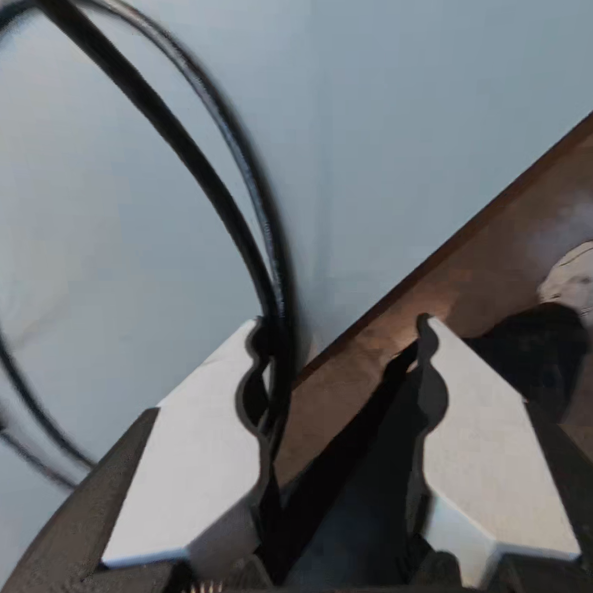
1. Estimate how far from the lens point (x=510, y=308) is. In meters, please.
about 0.754 m
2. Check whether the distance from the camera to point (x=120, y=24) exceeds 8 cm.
yes
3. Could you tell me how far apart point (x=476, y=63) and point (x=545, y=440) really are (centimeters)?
about 9.8 cm
